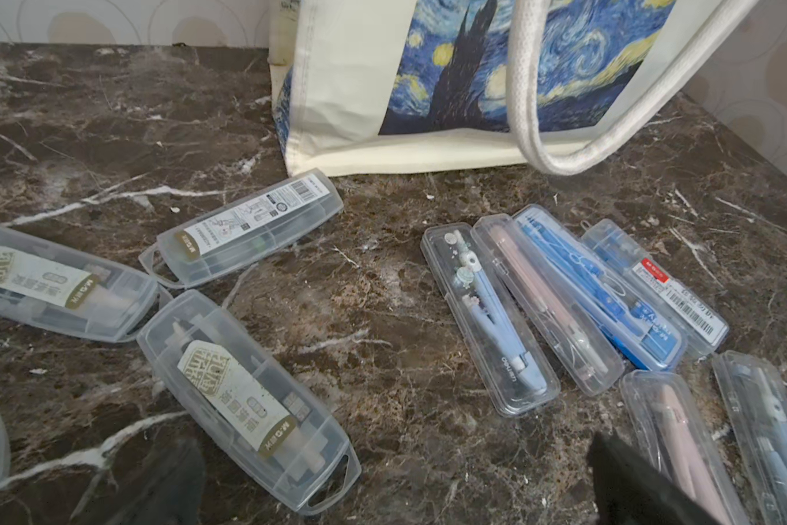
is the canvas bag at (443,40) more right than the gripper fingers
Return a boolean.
True
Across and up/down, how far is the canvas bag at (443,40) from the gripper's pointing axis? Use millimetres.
30 mm to the right and 83 mm up.
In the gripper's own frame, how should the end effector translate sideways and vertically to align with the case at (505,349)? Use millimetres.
73 mm to the right and 89 mm down.
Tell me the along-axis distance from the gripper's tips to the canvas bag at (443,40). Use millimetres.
Around 202 mm.
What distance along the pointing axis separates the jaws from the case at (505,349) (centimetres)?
Around 13.6 cm.
